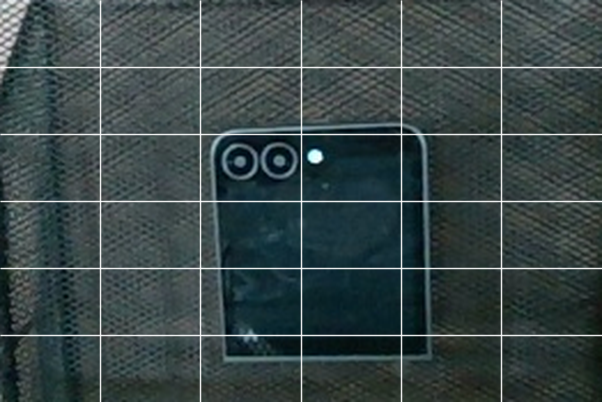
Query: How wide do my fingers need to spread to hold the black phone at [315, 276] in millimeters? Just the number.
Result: 71
